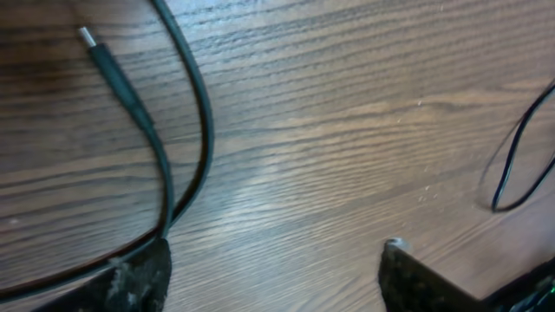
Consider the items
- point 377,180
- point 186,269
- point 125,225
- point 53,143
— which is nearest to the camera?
point 53,143

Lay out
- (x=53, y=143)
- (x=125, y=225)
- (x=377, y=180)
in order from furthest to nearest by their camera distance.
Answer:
(x=377, y=180), (x=125, y=225), (x=53, y=143)

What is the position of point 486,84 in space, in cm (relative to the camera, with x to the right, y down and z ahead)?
(16.3, -5.6, 21.8)

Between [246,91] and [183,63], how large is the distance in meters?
0.032

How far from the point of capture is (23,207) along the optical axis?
118mm

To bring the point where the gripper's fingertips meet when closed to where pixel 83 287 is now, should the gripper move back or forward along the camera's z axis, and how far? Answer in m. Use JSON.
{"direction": "back", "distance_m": 0.034}

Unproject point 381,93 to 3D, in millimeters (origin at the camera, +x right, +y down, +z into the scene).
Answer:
(64, -40, 175)

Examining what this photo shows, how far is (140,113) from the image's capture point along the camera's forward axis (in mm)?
121

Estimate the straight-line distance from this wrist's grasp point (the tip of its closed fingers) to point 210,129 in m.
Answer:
0.071

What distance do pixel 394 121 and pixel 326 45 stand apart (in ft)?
0.257

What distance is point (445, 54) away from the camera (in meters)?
0.185

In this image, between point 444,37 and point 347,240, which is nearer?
point 444,37

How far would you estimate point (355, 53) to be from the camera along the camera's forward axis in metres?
0.155

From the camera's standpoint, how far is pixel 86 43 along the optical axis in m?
0.104

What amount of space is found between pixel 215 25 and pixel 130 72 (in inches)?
1.58

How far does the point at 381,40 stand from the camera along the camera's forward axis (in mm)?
158

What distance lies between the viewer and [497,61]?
21.1cm

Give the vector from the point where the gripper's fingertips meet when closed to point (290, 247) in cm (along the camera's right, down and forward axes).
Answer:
(0.9, 3.1, 10.5)

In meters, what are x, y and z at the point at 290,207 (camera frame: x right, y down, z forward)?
(0.008, 0.033, 0.184)

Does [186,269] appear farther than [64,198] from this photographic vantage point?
Yes

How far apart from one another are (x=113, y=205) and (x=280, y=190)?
9.0 cm

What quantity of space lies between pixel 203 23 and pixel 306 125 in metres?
0.075

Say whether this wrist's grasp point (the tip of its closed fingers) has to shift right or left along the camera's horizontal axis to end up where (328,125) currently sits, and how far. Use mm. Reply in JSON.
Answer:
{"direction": "right", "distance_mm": 31}

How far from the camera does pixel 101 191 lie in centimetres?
12.9

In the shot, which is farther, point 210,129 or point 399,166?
point 399,166

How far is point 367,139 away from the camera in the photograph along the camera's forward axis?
0.188 metres

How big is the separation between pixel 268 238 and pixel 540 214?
17.30 inches
